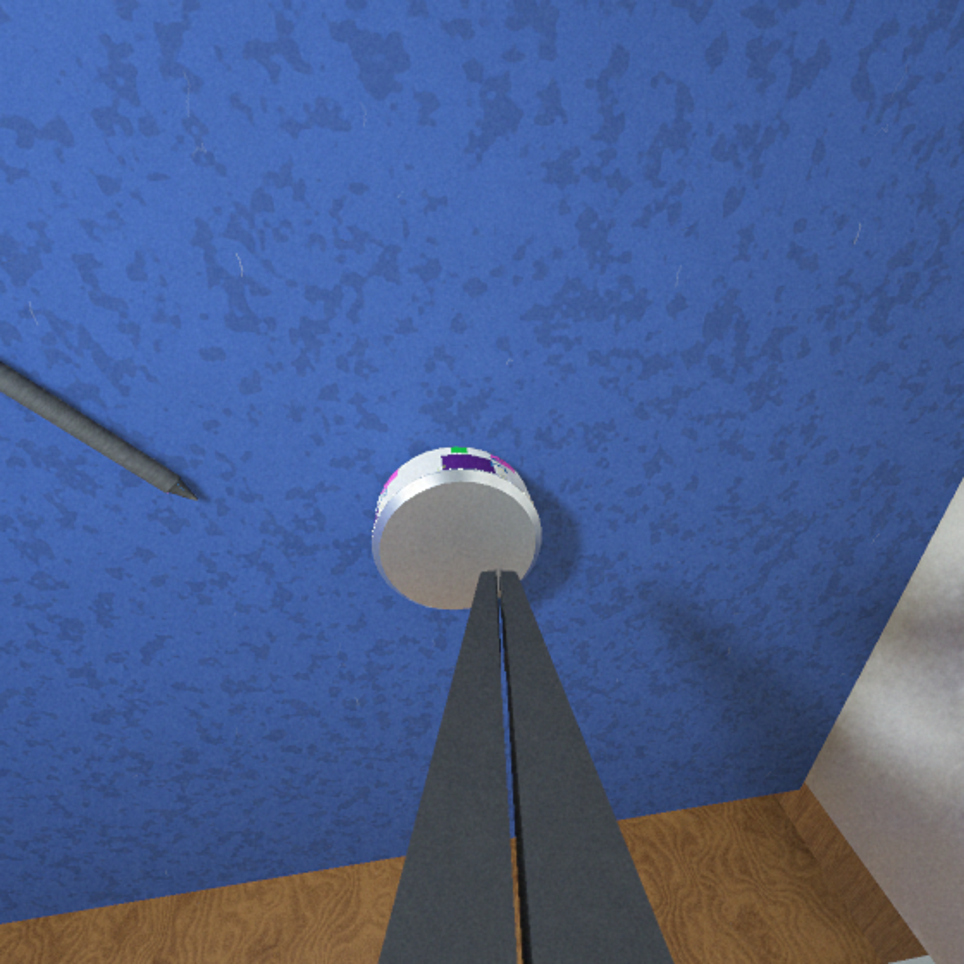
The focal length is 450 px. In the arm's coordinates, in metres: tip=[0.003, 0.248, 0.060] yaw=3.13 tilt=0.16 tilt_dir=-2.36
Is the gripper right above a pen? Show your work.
Pen: at (90, 432)
Going straight down, the gripper lands at: (475, 483)
Offset right in the image ≈ -0.168 m
Offset up in the image ≈ 0.025 m
Image right, in the arm's axes = (cos(yaw), sin(yaw)) = (cos(3.13), sin(3.13)) = (-1.000, 0.012)
Image up, in the arm's axes = (-sin(yaw), cos(yaw)) = (-0.012, -1.000)
Move = offset right * image right + offset up * image up = -0.168 * (-1.000, 0.012) + 0.025 * (-0.012, -1.000) = (0.168, -0.027) m
Target = tip + move = (0.003, 0.248) + (0.168, -0.027) = (0.171, 0.221) m
Distance to move = sqrt(0.168^2 + (-0.027)^2) = 0.170 m
Lined up (within 0.02 m)? 0.170 >= 0.02, so no
